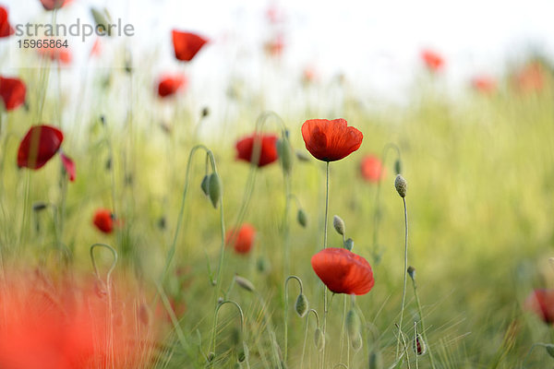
- Please tell me the depth of the blurred red poppy at (343, 271) as seen from the camera. (in metres) Leave out the unit.
= 0.675
- depth from camera for the thin green stalk at (405, 275)
(in metres) Leave out the unit.
= 0.727
- So how long's the blurred red poppy at (343, 271) (metres)? Leave out the unit.
= 0.053
- What's the biggest dimension of the red poppy flower at (331, 138) (metres)? Leave out the unit.
= 0.050
